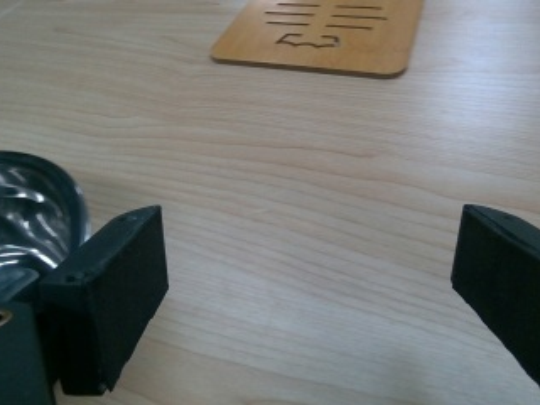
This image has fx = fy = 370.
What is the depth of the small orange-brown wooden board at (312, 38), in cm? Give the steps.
Physical span ~ 13.9 cm
Edges: (220, 38), (412, 38)
Span in pixels = 412 - 220 = 192 px
Depth = focal length * physical span / span in pixels = 370 * 13.9 / 192 = 26.8 cm
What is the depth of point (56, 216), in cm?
16.1
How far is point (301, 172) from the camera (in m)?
0.192
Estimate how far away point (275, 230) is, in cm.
17.3
